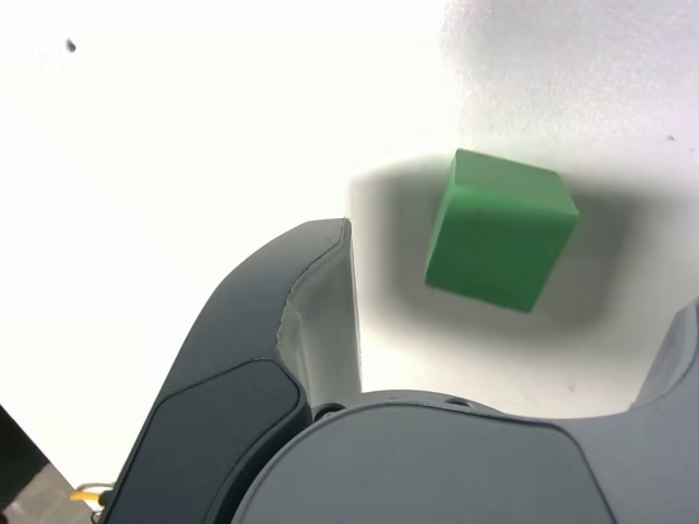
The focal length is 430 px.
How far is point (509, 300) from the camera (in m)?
0.148
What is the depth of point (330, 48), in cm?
15.8
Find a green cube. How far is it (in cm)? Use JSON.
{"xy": [506, 221], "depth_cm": 13.4}
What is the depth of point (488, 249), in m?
0.140
